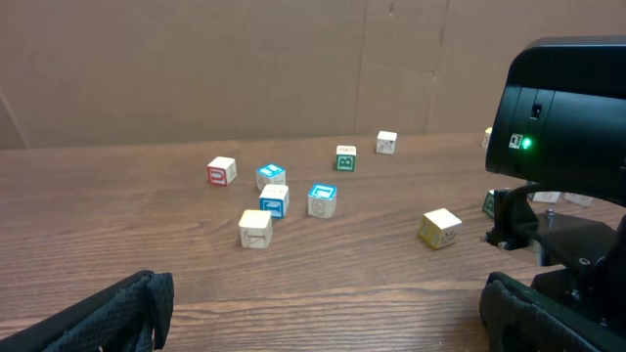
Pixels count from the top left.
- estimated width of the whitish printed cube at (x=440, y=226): 0.043 m
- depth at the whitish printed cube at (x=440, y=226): 0.341 m
